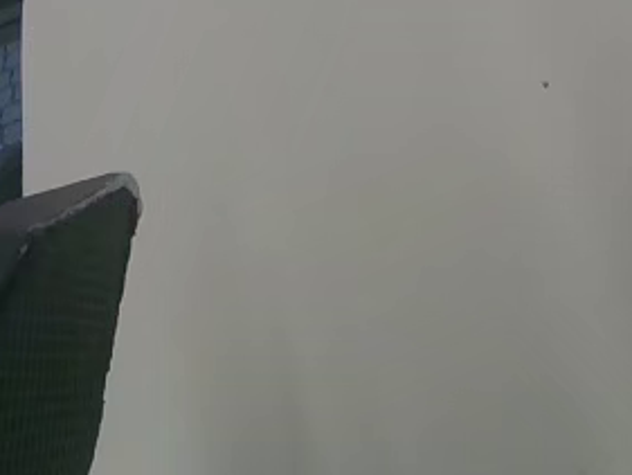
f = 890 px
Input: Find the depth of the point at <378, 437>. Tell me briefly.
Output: The point at <378, 437> sits 7.0 inches from the camera.
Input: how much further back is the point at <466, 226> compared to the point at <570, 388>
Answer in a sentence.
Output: The depth offset of the point at <466, 226> relative to the point at <570, 388> is 1.1 inches.
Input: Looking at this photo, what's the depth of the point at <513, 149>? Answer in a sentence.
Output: In this image, the depth of the point at <513, 149> is roughly 7.6 inches.
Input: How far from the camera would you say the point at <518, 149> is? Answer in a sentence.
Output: The distance between the camera and the point at <518, 149> comes out to 7.6 inches.
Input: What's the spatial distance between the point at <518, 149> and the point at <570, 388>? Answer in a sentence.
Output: The vector from the point at <518, 149> to the point at <570, 388> has a length of 2.1 inches.
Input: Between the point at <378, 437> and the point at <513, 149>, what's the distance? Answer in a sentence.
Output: As the crow flies, the point at <378, 437> to the point at <513, 149> is 2.6 inches.
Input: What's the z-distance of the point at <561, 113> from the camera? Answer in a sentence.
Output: From where the picture was taken, the point at <561, 113> is about 7.5 inches away.
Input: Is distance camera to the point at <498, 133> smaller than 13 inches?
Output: yes
